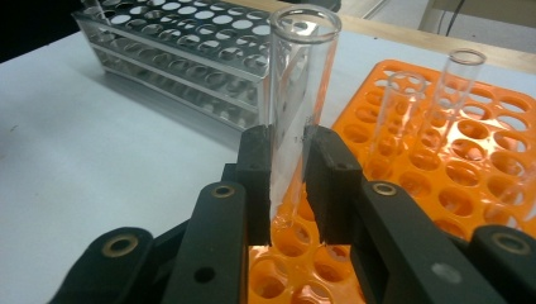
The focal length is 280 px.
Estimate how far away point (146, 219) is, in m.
0.206
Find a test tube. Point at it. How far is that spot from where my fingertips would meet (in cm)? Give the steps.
Where the fingertips would meet: at (289, 167), depth ≈ 11.2 cm
Test tube: at (398, 120), depth ≈ 19.9 cm
Forward = object depth - fingertip depth = 19.9 - 11.2 = 8.7 cm
Right of the fingertips ≈ 8.7 cm
Down from the fingertips ≈ -2.9 cm
Distance = sqrt(forward^2 + right^2 + down^2) = sqrt(8.7^2 + 8.7^2 + (-2.9)^2) = 12.6 cm
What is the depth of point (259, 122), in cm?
22.9
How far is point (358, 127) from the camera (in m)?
0.194
